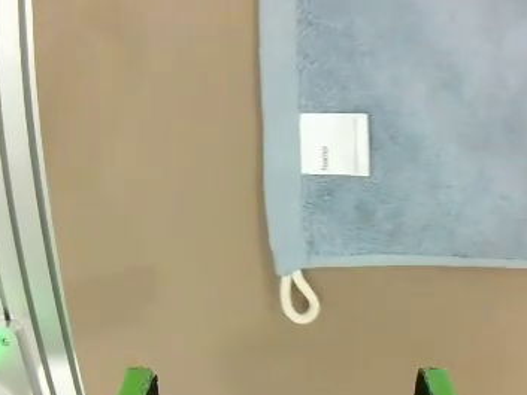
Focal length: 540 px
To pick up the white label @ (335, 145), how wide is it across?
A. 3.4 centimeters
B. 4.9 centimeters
A
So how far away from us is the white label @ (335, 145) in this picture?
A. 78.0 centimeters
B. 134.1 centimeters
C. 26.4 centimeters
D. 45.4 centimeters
C
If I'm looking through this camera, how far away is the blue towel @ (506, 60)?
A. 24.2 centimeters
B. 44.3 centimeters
A
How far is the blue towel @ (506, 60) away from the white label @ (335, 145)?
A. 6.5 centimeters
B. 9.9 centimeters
B
